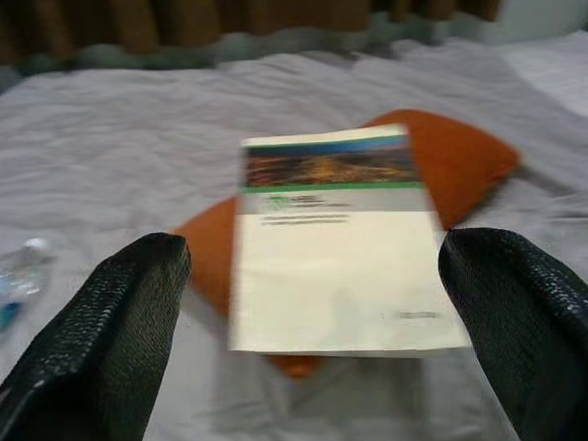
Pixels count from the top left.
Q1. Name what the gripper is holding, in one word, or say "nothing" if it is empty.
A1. Nothing

Q2. Need to know the nearer one: the spot at (187, 33) or the book at (340, 242). Answer in JSON.
A2. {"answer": "book at (340, 242)"}

Q3. For this image, determine the depth of the orange pillow at (449, 157). I need it in millimeters. Answer in JSON.
A3. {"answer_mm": 506}

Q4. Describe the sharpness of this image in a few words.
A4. Blurry, especially the background

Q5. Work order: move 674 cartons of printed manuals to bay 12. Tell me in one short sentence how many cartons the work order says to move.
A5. The work order says to move 674 cartons.

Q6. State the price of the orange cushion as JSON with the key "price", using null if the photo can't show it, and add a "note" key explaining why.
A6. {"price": null, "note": "can't tell the price from the photo"}

